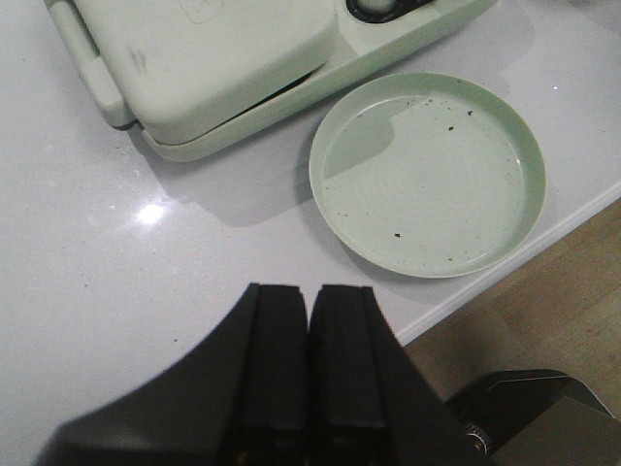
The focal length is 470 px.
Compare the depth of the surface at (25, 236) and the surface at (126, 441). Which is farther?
The surface at (25, 236)
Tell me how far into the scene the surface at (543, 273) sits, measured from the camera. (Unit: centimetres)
~113.3 cm
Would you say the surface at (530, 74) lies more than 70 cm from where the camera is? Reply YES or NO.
NO
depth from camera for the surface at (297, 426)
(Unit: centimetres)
~7.1 cm
